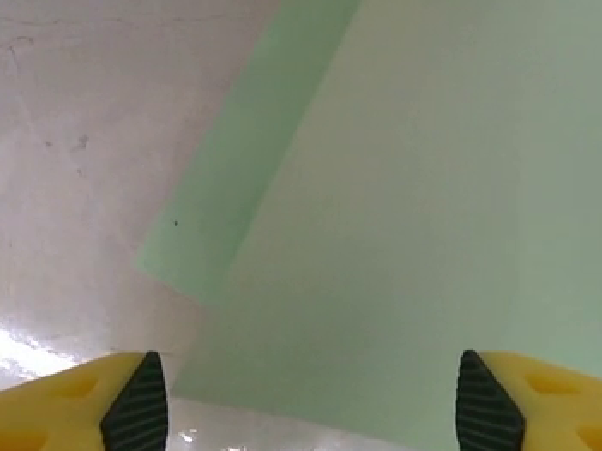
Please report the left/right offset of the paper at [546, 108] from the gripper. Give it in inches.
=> 1.8 in to the right
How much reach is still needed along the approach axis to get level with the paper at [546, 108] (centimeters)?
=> 5.4 cm
